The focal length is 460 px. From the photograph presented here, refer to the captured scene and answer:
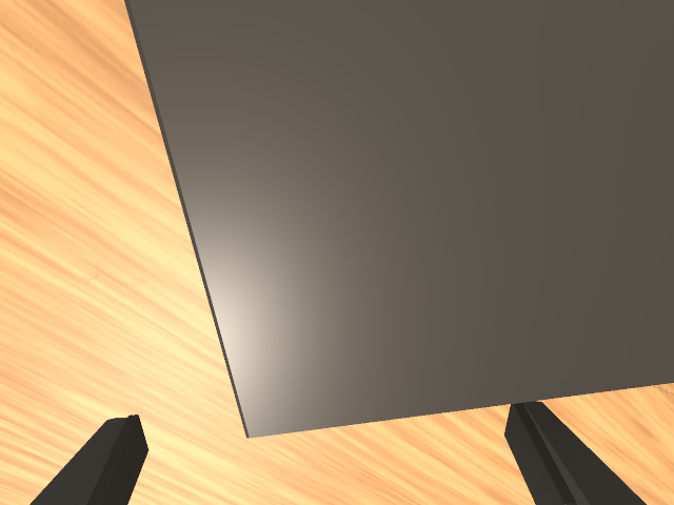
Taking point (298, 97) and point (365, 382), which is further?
point (365, 382)

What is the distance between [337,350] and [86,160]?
0.06 metres

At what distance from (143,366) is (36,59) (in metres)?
0.07

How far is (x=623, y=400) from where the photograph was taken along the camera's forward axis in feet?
0.41

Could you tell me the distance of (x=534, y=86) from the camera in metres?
0.06

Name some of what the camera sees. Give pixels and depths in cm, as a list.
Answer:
- box (421, 198): 6.5 cm

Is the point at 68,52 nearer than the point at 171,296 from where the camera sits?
Yes

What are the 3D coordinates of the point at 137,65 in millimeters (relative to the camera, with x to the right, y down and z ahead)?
(-34, -32, 79)

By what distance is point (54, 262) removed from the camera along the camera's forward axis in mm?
94

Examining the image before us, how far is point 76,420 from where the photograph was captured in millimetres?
114

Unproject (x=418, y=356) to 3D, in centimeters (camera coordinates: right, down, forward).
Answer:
(1.4, 1.8, 7.8)

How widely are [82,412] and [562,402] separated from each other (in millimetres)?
123

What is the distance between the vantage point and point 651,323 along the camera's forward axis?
0.257 ft

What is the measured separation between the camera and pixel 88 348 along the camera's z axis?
0.10m

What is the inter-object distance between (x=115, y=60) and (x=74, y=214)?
0.03 meters

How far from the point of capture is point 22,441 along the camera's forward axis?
4.57 inches

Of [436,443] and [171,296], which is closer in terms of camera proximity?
[171,296]

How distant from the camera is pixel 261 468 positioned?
12.6cm
